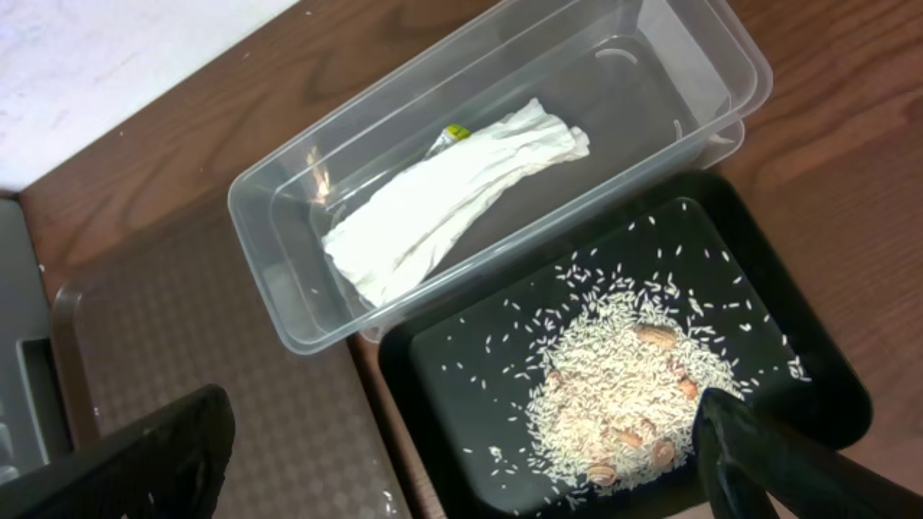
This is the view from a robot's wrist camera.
The TCP must translate sideways to align with the black tray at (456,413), by 0.2 cm left.
The arm's lateral step to align the jaws with the white napkin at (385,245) is 5.5 cm left.
Moving straight along its axis, the tool tip reaches the level of the white napkin after 25.0 cm.
